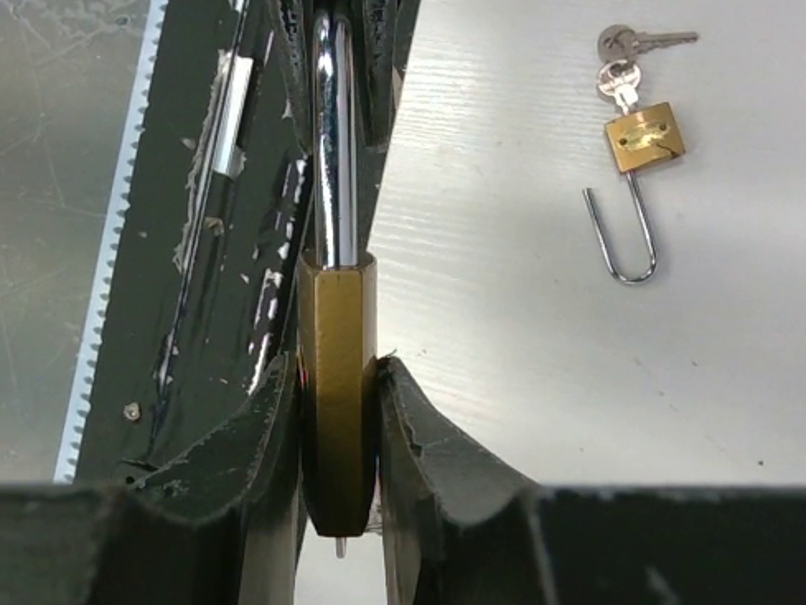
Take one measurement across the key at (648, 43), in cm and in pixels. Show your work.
Real span ~ 4.0 cm
Edge pixels: (597, 43), (683, 43)
Span in pixels = 683 - 597 = 86 px
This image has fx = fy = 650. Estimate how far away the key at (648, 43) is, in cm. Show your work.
Distance from the camera = focal length * real span / span in pixels = 650 * 4.0 / 86 = 30.2 cm
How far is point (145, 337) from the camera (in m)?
0.395
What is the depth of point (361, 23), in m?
0.121
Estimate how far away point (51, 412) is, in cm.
41.9
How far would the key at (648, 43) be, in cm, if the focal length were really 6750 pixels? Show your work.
Distance from the camera = focal length * real span / span in pixels = 6750 * 4.0 / 86 = 314.0 cm
